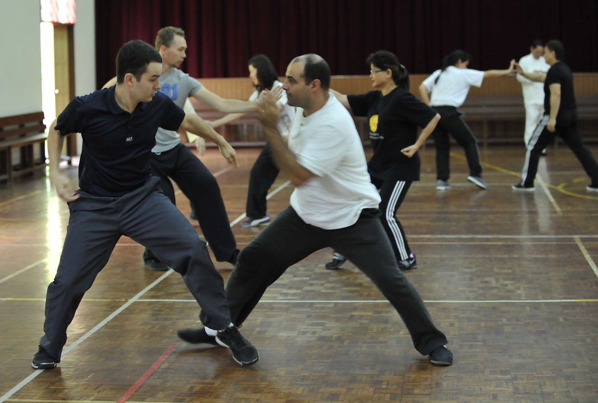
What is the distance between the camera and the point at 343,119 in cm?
367

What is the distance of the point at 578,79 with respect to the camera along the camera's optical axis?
49.1 ft

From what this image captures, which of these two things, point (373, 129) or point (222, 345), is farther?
point (373, 129)

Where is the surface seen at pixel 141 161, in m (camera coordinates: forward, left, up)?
(3.95, 0.80, 0.20)

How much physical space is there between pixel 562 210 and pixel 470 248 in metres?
2.08

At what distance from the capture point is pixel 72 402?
11.5 feet

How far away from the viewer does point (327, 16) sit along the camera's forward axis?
54.5 ft

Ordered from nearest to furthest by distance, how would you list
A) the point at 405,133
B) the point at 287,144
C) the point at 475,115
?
the point at 287,144 < the point at 405,133 < the point at 475,115

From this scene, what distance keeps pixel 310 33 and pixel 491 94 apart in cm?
410

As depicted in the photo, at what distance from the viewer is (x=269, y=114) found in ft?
11.0

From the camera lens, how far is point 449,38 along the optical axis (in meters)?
16.5

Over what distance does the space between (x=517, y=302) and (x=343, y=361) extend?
152 cm

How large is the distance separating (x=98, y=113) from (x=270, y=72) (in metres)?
3.60

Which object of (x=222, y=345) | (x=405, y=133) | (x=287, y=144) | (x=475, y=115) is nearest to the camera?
(x=287, y=144)

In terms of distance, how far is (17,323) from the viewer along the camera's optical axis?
469 centimetres

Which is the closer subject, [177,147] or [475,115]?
[177,147]

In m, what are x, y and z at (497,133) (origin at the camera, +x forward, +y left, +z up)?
(15.38, -3.91, 1.34)

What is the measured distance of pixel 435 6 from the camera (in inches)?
646

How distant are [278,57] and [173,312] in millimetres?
12540

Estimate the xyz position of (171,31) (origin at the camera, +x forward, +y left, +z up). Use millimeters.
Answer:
(5703, 935, 1244)

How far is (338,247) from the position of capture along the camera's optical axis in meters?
3.86

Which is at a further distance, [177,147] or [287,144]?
[177,147]

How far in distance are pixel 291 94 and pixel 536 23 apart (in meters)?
13.9
